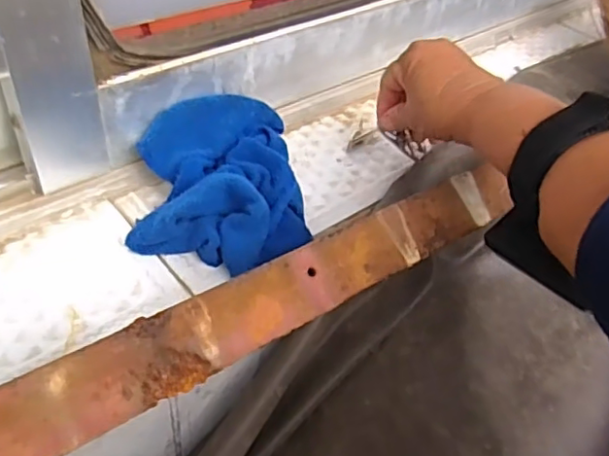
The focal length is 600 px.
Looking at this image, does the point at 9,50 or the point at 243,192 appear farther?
the point at 243,192

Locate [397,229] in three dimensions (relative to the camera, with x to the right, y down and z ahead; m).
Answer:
(0.055, 0.001, 0.352)

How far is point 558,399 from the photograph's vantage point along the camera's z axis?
36.8cm

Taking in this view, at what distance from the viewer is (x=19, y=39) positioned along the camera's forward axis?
31.9 centimetres

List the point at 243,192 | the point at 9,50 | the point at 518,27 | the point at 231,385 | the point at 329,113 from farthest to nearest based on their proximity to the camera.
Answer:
1. the point at 518,27
2. the point at 329,113
3. the point at 231,385
4. the point at 243,192
5. the point at 9,50

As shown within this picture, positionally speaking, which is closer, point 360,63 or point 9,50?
point 9,50

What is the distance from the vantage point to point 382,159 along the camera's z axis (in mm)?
470

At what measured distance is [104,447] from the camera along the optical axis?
37.0cm

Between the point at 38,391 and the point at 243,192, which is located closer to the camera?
the point at 38,391

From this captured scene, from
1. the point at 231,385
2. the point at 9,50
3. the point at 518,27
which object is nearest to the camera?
the point at 9,50

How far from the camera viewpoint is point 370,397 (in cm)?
38.2

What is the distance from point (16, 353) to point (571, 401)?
32.3 centimetres

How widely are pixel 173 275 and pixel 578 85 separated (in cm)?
43.3

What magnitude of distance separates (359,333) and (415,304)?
1.64 inches

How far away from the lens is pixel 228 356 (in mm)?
288

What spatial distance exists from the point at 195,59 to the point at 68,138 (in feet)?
0.319

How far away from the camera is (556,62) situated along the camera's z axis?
594 millimetres

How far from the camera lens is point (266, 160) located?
40.2cm

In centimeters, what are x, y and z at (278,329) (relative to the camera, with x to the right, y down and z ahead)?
(-1.3, 5.0, 30.2)

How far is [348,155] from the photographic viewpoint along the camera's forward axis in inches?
18.60

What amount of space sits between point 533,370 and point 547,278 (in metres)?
0.072

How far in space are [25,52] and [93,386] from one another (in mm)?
185

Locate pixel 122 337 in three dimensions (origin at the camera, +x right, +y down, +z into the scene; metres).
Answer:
(-0.081, 0.049, 0.270)
